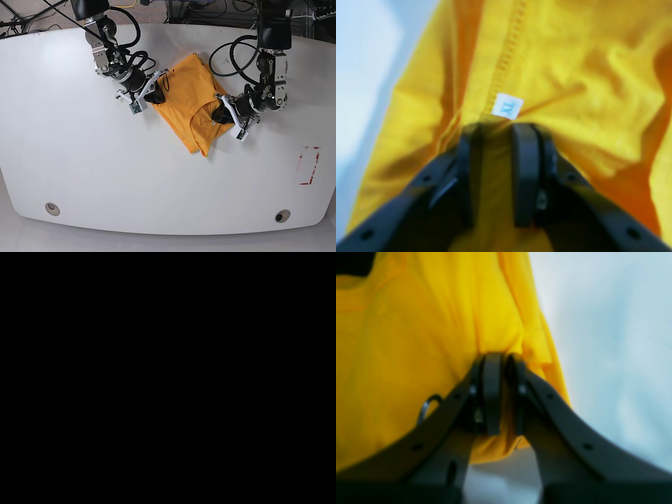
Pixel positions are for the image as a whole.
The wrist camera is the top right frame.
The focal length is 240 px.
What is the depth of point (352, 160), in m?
0.10
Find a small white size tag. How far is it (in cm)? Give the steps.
Position in the image: (507, 106)
Edge pixels: (495, 102), (519, 110)
Apparent span = sqrt((519 - 495)^2 + (110 - 102)^2) = 25 px
True span ≈ 1.2 cm
Distance from the camera = focal length * true span / apparent span = 240 * 1.2 / 25 = 11.5 cm
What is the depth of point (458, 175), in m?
0.08
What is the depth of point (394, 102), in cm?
10.1
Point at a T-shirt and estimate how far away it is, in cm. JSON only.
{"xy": [577, 72], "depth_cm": 11.9}
